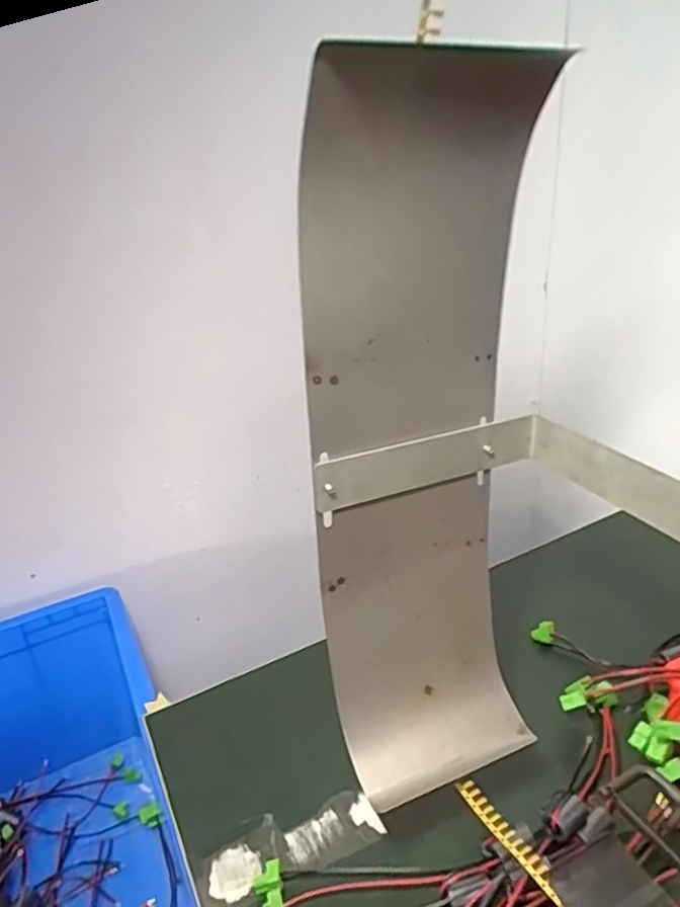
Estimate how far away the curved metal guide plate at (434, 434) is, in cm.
34.4
